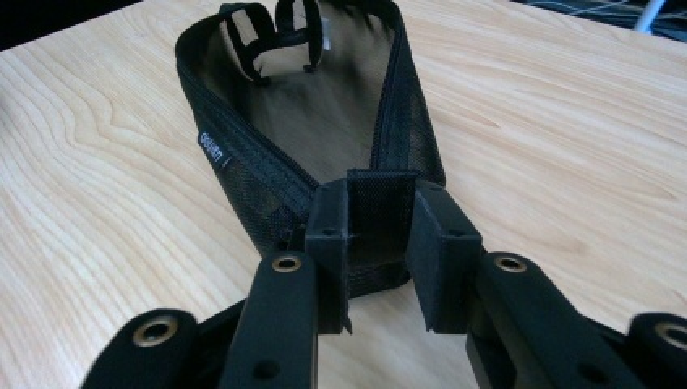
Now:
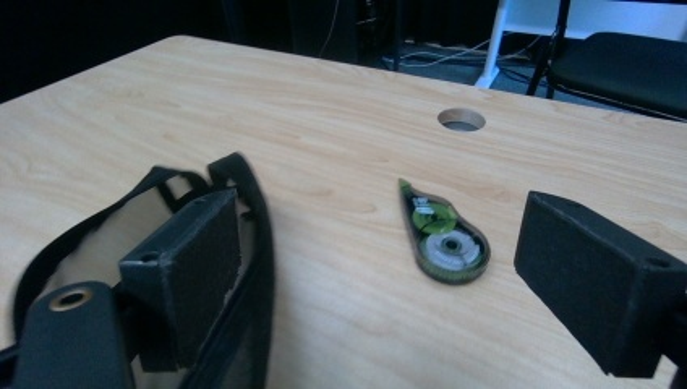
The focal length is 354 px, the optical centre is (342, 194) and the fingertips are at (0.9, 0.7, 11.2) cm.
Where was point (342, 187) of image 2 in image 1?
[602, 239]
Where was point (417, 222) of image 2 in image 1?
out of view
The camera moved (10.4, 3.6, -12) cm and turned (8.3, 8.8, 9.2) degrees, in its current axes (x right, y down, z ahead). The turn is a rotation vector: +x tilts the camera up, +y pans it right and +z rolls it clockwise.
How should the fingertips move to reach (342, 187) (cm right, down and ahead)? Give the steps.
Same point in image 1: (602, 239)
Lens distortion: small
With the camera's turn undone = (602, 239) rotated by (-8.3, -8.8, -9.2) degrees = (538, 250)
Shift in x = 538 − 342 = 196 px
Pixels from centre = 538 − 342 = 196 px
Depth = (focal length × move right − pixels from centre × move ahead) ÷ shift = (354 × 10.4 − 196 × (-12)) ÷ 196 = (3681.6 − (-2352)) ÷ 196 = 6033.6 ÷ 196 = 30.8 cm
Right of the camera = (x − centre x) × depth ÷ focal length = (342 − 342) × 30.8 ÷ 354 = 0.0 cm
Down from the camera = (y − centre y) × depth ÷ focal length = (187 − 194) × 30.8 ÷ 354 = -0.6 cm
Offset = (right, down, depth) − fingertips = (0.0, -0.6, 30.8) − (0.9, 0.7, 11.2) = (-0.9, -1.3, 19.6) cm
Would the fingertips close on that exact spot? no
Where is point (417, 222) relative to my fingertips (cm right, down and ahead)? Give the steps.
Same point in image 1: out of view, so can't triangulate
Estimated depth ≈ 25.3 cm
Right of the camera = (x − centre x) × depth ÷ focal length = (417 − 342) × 25.3 ÷ 354 = 5.4 cm
Down from the camera = (y − centre y) × depth ÷ focal length = (222 − 194) × 25.3 ÷ 354 = 2.0 cm
Offset = (right, down, depth) − fingertips = (5.4, 2.0, 25.3) − (0.9, 0.7, 11.2) = (4.5, 1.3, 14.1) cm
Would the fingertips close on that exact spot? no
